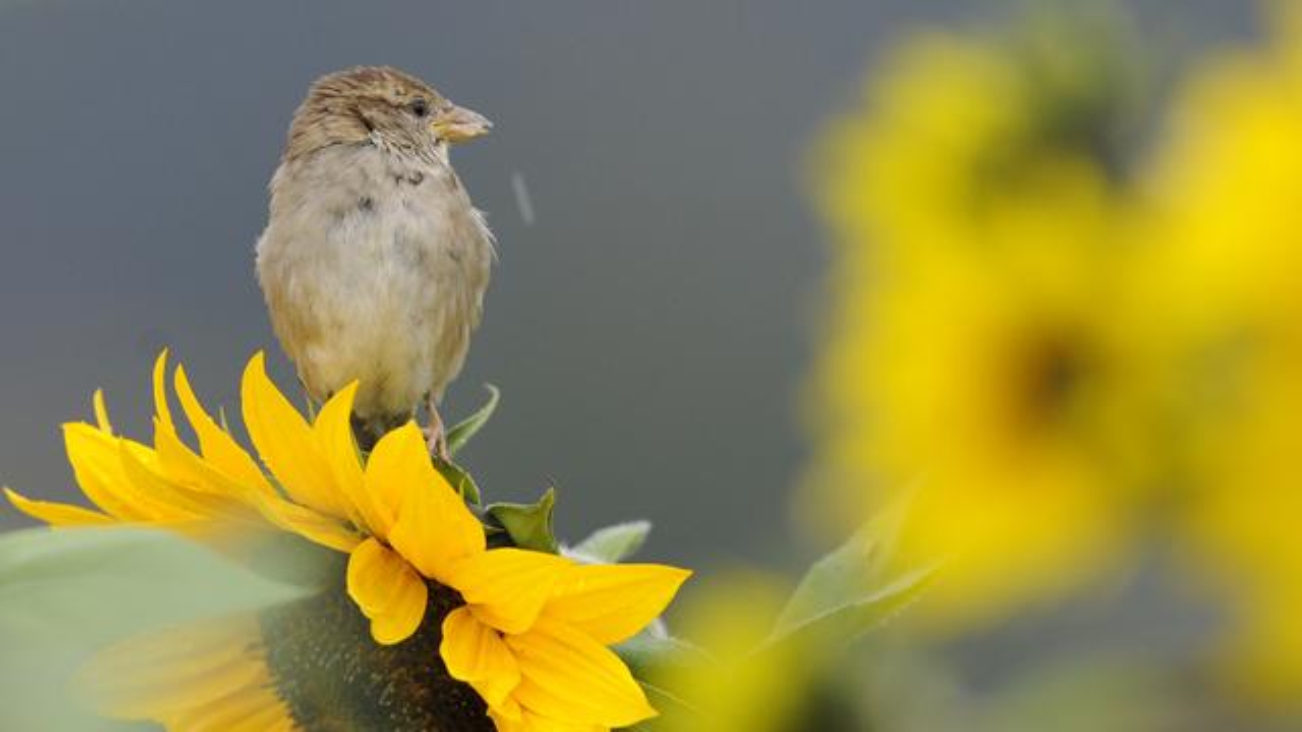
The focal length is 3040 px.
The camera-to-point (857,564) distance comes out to 85 centimeters.
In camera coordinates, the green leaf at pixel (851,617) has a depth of 79 centimeters.
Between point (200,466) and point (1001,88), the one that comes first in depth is point (1001,88).
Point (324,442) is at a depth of 102 centimeters.
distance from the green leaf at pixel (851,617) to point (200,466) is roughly 28 centimeters
